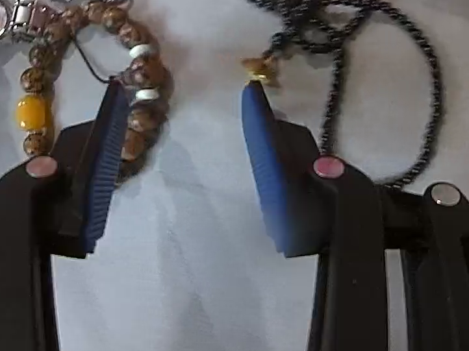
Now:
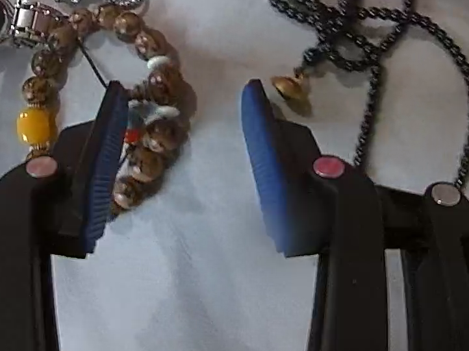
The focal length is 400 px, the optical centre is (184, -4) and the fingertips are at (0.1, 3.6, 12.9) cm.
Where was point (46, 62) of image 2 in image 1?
[42, 55]
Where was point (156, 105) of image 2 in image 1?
[137, 89]
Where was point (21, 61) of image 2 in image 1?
[20, 54]
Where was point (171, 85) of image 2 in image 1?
[151, 71]
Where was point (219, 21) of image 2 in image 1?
[196, 11]
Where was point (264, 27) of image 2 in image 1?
[236, 16]
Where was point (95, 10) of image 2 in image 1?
[85, 6]
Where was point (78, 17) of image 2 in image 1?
[71, 13]
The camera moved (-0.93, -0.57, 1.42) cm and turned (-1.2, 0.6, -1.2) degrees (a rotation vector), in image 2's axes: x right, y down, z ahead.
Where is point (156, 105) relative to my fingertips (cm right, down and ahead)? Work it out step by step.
Match in image 1: (137, 89)
Lens distortion: small
Corrected for the turn = (137, 89) rotated by (1.2, -0.6, 1.2) degrees = (131, 79)
Shift in y = 79 − 105 = -26 px
Pixels from centre = 79 − (-4) = 83 px
Depth = (focal length × move down − pixels from centre × move ahead) / shift = (400 × (-0.57) − 83 × 1.42) / (-26) = (-228 − 117.86) / (-26) = -345.86 / (-26) = 13.3 cm
Right of the camera = (x − centre x) × depth / focal length = (156 − 184) × 13.3 / 400 = -0.9 cm
Down from the camera = (y − centre y) × depth / focal length = (105 − (-4)) × 13.3 / 400 = 3.6 cm
Offset = (right, down, depth) − fingertips = (-0.9, 3.6, 13.3) − (0.1, 3.6, 12.9) = (-1.0, 0.0, 0.4) cm
Would the fingertips close on that exact spot? yes
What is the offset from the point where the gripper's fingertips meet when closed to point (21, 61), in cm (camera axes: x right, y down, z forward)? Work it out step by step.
Match in image 1: (20, 54)
Lens distortion: noticeable, but triangulation still works here
Corrected for the turn = (20, 54) rotated by (1.2, -0.6, 1.2) degrees = (14, 42)
Shift in y = 42 − 61 = -19 px
Pixels from centre = 42 − (-4) = 46 px
Depth = (focal length × move down − pixels from centre × move ahead) / shift = (400 × (-0.57) − 46 × 1.42) / (-19) = (-228 − 65.32) / (-19) = -293.32 / (-19) = 15.4 cm
Right of the camera ≈ -6.7 cm
Down from the camera ≈ 2.7 cm
Offset = (right, down, depth) − fingertips = (-6.7, 2.7, 15.4) − (0.1, 3.6, 12.9) = (-6.8, -0.9, 2.5) cm
Would the fingertips close on that exact spot? no
